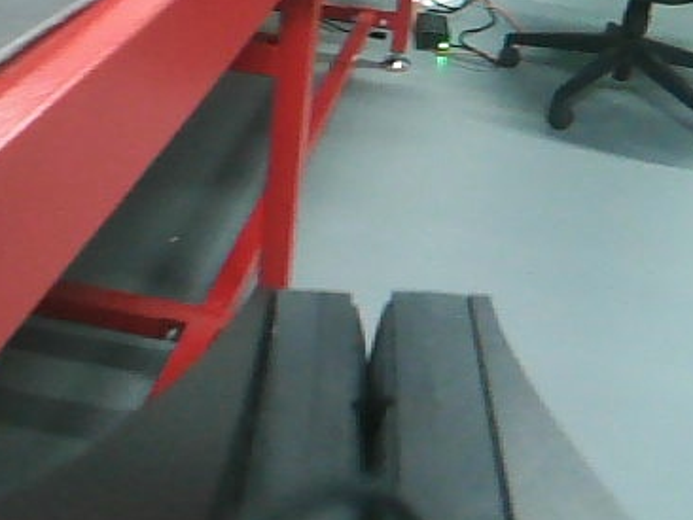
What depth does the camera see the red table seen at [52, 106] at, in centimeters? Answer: 39.9
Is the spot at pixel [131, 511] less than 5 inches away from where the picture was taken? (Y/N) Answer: Y.
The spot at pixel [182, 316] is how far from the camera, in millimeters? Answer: 1314
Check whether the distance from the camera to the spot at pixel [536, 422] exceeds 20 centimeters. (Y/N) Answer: N.
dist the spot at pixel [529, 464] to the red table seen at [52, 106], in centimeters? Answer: 35.2
